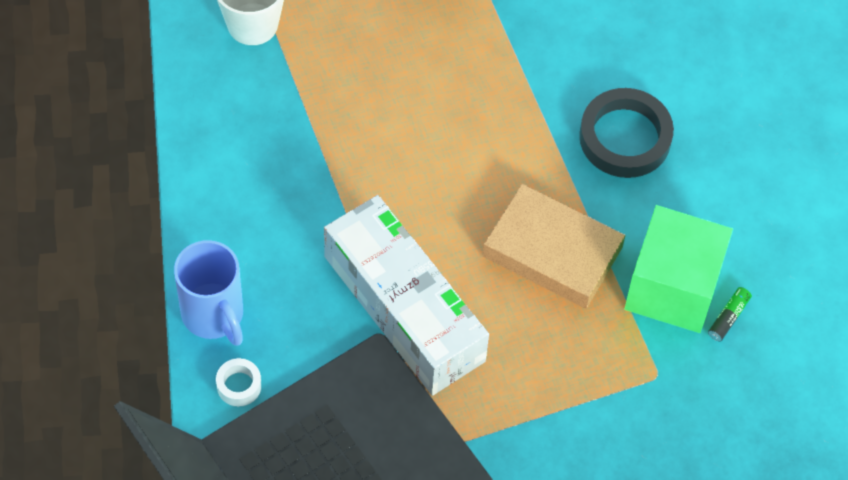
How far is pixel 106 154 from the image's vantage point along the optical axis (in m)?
3.515

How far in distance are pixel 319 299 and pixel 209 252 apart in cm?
14.1

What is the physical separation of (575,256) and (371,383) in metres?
0.266

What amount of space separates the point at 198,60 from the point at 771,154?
0.669m

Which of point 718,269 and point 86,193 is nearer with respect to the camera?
point 718,269

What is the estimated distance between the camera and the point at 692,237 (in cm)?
236.4

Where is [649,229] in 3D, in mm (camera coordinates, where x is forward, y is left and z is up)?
(2367, -242, 11)

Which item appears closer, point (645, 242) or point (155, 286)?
point (645, 242)

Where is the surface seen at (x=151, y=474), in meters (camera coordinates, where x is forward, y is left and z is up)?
(3.261, 0.403, -0.347)

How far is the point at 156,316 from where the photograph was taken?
133.18 inches

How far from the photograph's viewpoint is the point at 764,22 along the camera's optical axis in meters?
2.602

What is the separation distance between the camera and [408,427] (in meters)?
2.332

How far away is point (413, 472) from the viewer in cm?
230.9

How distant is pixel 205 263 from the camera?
2.371 meters

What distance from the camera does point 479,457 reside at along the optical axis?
2.332 metres

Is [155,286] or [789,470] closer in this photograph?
[789,470]

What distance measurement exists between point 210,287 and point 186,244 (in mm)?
62
